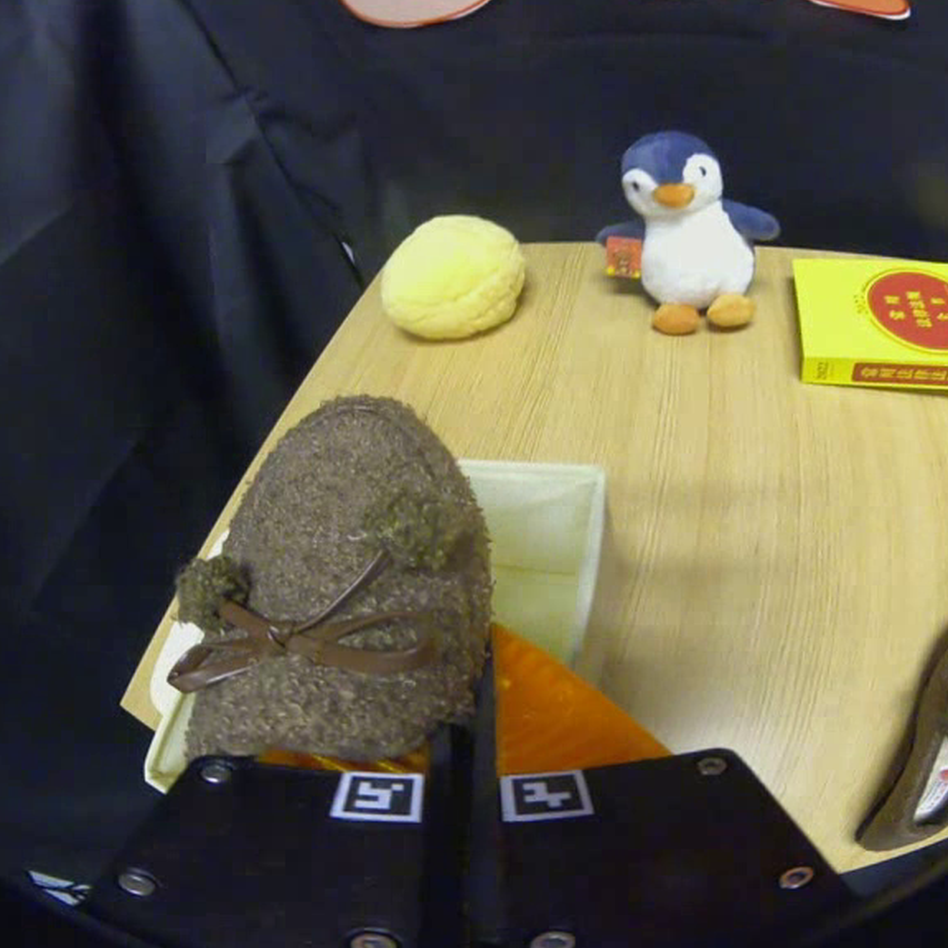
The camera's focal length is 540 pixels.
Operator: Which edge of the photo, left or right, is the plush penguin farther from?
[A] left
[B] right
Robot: [A]
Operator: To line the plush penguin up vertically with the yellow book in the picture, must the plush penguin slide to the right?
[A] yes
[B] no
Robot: [A]
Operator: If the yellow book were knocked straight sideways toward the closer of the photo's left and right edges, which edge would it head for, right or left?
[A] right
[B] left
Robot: [A]
